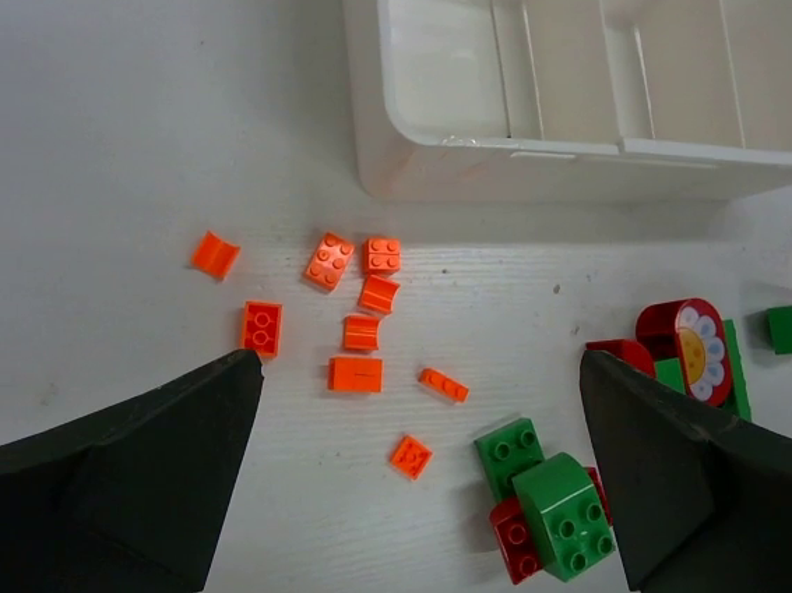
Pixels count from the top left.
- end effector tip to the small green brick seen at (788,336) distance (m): 0.308
